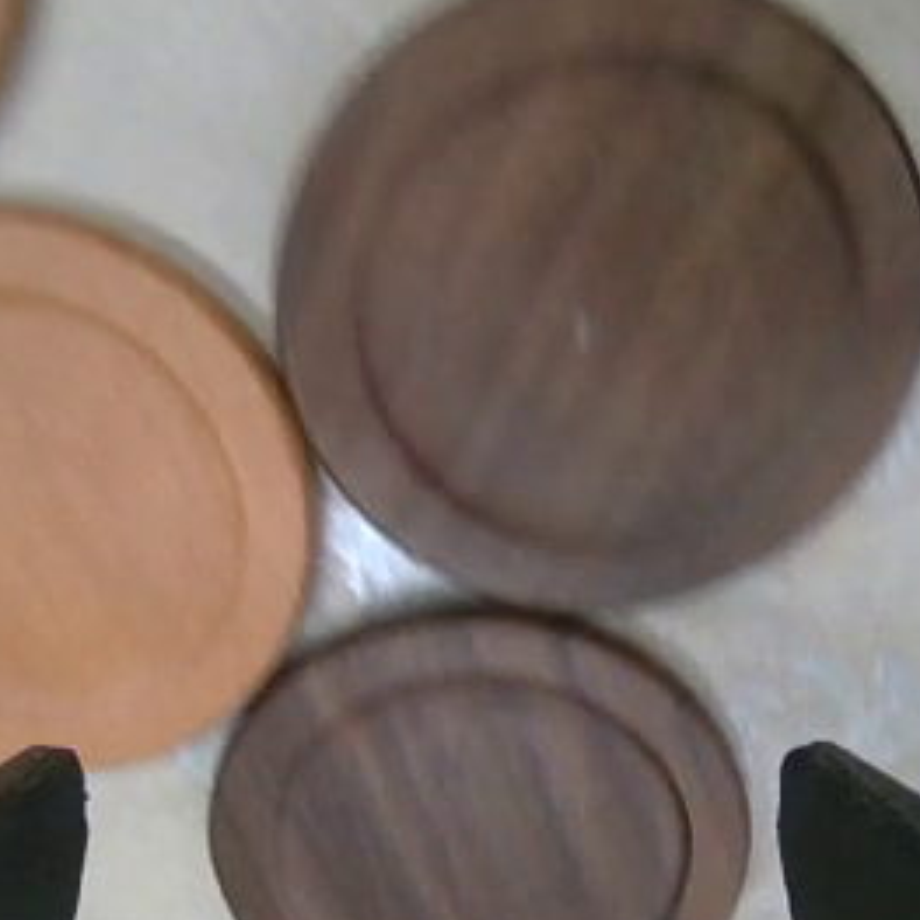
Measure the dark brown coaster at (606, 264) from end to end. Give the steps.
Real size ≈ 8.7 cm
Edges: (372, 515), (837, 50)
Size in pixels = √((837 - 372)² + (515 - 50)²) = 658 px
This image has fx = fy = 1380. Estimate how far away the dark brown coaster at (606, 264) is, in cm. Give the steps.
Distance from the camera = focal length × real size / size in pixels = 1380 × 8.7 / 658 = 18.2 cm
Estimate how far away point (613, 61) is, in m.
0.174
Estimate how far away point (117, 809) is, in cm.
23.7
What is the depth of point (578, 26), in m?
0.172
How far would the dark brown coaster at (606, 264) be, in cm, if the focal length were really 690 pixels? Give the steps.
Distance from the camera = focal length × real size / size in pixels = 690 × 8.7 / 658 = 9.1 cm
